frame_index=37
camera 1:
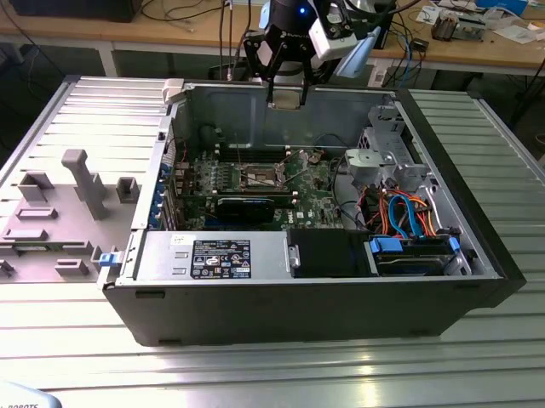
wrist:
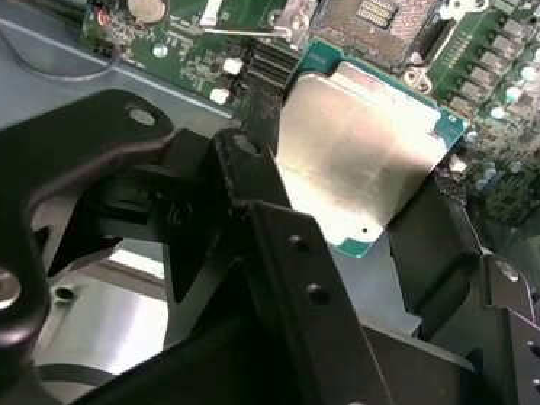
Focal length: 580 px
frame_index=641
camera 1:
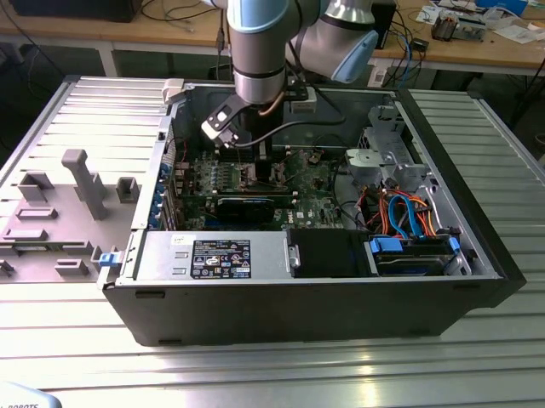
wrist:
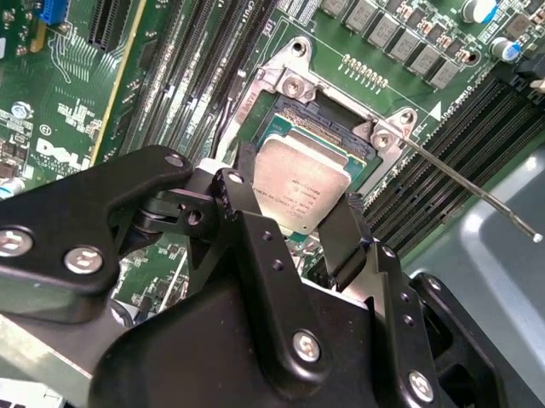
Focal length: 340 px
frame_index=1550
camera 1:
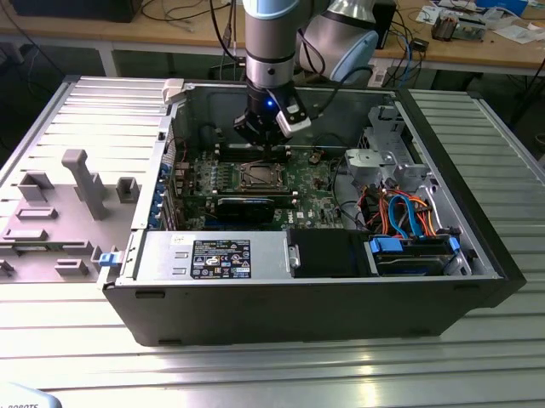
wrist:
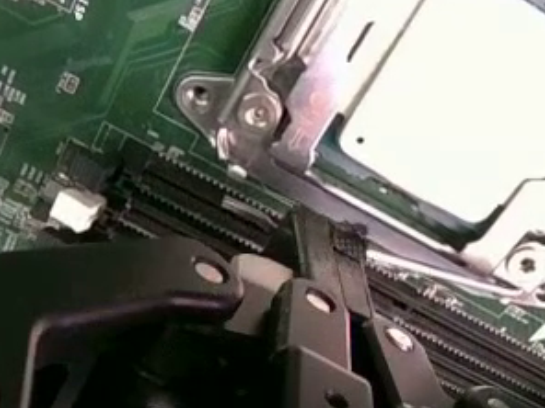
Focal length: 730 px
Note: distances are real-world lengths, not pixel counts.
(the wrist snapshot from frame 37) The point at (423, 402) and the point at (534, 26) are 28.1 centimetres apart.
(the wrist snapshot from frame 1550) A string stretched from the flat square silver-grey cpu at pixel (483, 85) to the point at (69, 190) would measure 8.6 centimetres.
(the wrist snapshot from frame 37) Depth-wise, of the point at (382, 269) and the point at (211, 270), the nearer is the point at (211, 270).
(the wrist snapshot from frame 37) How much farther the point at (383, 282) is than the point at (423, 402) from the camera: 20.8 centimetres.
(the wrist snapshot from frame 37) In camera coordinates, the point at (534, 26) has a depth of 30.1 centimetres.
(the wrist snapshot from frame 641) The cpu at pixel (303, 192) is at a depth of 14.8 centimetres.
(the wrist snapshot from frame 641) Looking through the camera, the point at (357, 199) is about 14.9 centimetres away.
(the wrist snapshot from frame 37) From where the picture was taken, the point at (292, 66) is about 32.6 centimetres away.
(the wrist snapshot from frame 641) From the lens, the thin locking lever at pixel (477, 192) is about 10.8 centimetres away.
